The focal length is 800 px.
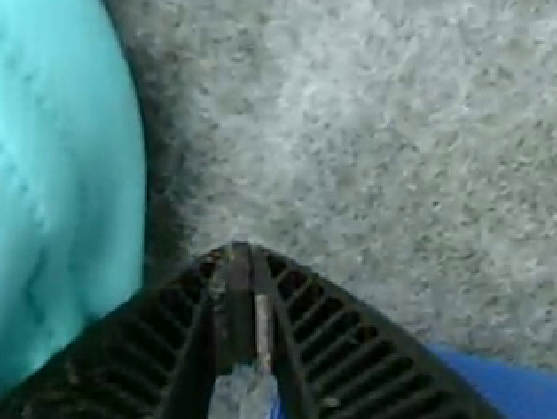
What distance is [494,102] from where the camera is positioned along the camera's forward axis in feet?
0.406

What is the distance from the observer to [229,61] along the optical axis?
0.395ft

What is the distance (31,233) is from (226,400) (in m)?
0.057

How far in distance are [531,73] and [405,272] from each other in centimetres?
3.7

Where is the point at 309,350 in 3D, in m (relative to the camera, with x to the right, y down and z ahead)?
(0.004, 0.017, 0.102)

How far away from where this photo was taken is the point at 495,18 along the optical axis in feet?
0.394

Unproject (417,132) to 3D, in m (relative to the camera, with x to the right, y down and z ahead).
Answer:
(0.022, -0.012, 0.124)

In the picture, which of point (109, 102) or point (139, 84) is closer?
point (109, 102)

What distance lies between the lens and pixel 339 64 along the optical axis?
0.396 feet

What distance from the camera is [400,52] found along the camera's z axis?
0.396 feet

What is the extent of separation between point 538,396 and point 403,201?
0.133 ft

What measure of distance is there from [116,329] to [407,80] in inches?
2.23

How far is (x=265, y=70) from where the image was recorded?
121mm

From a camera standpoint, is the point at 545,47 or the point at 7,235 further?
the point at 545,47

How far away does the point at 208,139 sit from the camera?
12.4cm

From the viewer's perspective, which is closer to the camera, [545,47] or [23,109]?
[23,109]

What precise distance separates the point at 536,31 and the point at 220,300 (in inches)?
2.46

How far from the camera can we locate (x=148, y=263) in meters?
0.129

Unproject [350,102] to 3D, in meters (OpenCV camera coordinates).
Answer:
(0.011, -0.016, 0.123)

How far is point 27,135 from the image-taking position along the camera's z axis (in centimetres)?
8.8

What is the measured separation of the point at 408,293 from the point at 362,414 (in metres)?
0.044
